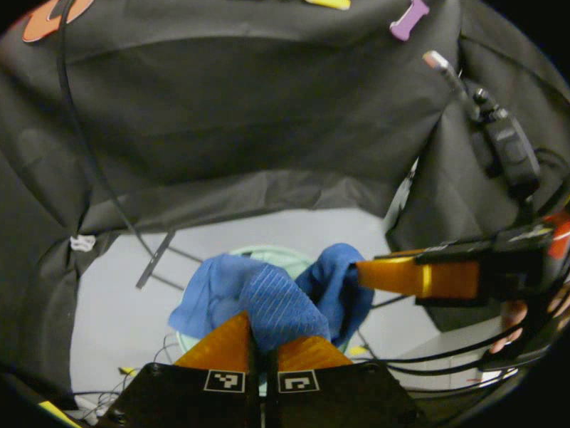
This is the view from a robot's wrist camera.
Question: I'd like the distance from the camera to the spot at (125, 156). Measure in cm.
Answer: Looks like 61.0 centimeters.

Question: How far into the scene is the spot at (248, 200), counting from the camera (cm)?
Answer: That's 105.6 centimeters.

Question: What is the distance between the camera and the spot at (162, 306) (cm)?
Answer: Depth: 71.8 centimeters.

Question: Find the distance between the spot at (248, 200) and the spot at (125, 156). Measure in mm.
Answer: They're about 597 millimeters apart.

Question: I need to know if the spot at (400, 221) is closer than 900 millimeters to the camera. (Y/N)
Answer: N.

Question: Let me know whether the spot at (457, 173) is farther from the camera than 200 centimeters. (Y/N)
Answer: N.

